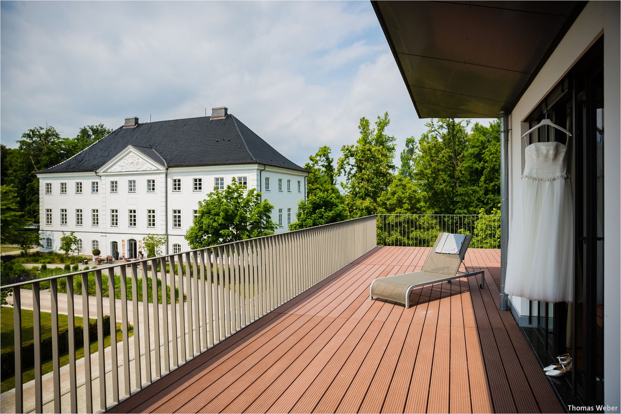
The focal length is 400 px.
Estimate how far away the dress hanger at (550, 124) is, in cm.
305.1
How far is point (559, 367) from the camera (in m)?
2.838
